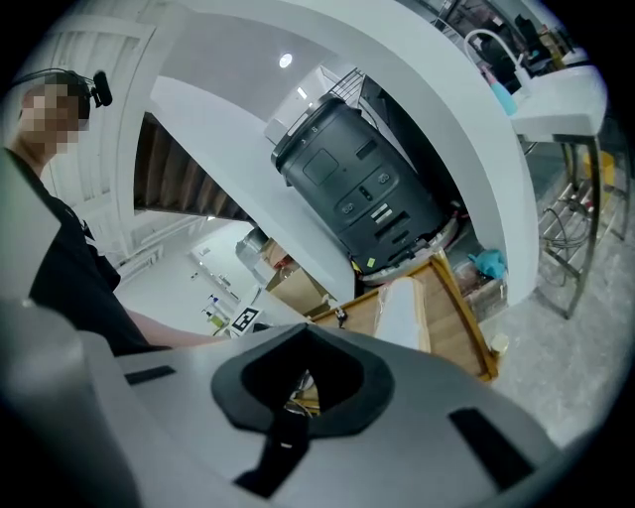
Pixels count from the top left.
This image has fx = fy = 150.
[request] Camera distance of the point at (378, 285)? In m, please.
[reply] 0.870
[request] Camera distance of the point at (306, 158)? In m, please.
[reply] 0.670
[request] Camera distance of the point at (357, 182)? In m, please.
[reply] 0.661
[request] Camera distance of the point at (186, 284)? In m, please.
[reply] 2.100
[request] Camera distance of the point at (435, 268)? In m, please.
[reply] 0.288
[request] Camera distance of the point at (205, 153)? In m, please.
[reply] 0.668
[request] Camera-to-point at (212, 272) range? In m, please.
[reply] 2.484
